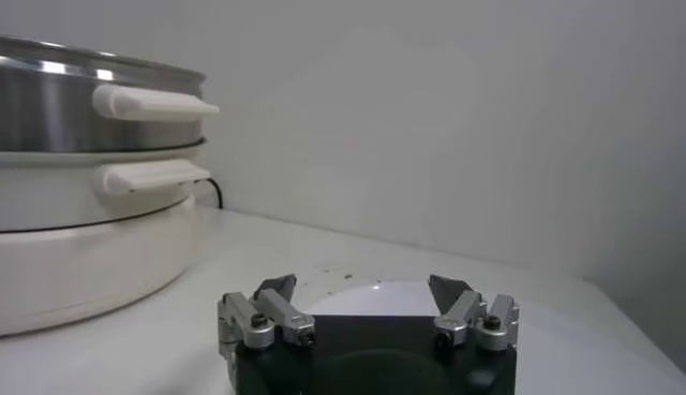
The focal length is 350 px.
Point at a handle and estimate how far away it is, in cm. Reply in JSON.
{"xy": [124, 103], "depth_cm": 24.7}
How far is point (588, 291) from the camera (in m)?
0.486
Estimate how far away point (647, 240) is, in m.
0.486
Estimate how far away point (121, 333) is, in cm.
29.6
